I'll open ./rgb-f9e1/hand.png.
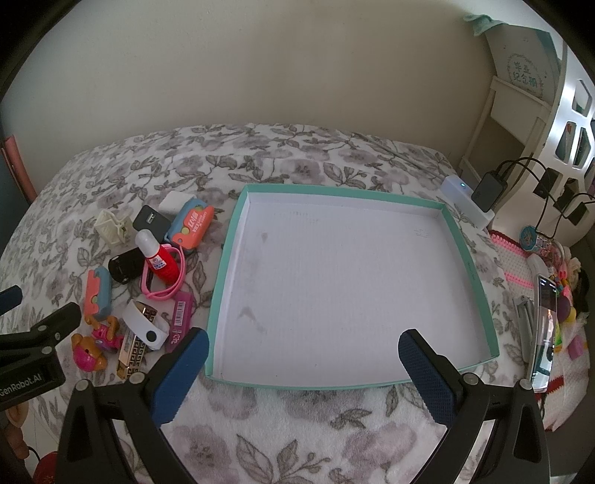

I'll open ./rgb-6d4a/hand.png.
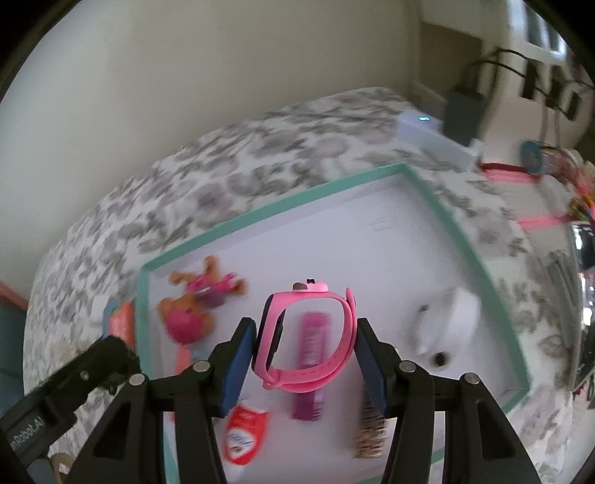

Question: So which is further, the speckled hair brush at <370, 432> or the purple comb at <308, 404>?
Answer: purple comb

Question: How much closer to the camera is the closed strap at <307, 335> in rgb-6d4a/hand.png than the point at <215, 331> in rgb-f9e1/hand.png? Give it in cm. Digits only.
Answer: 2.9

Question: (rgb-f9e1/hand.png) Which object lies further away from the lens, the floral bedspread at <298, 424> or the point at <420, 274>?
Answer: point at <420, 274>

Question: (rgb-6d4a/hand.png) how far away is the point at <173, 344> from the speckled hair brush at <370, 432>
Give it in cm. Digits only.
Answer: 18.7

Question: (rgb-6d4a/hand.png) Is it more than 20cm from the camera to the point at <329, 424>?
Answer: no

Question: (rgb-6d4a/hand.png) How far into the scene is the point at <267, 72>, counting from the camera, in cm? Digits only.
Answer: 32.0

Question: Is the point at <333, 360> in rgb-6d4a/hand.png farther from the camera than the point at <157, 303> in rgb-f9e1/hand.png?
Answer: no

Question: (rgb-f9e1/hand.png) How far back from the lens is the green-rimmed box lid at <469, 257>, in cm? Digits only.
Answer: 24.0

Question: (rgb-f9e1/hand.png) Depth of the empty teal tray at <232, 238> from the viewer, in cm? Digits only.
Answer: 24.5

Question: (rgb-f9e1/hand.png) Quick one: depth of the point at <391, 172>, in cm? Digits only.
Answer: 37.5

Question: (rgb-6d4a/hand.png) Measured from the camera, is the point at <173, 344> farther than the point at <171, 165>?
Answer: no

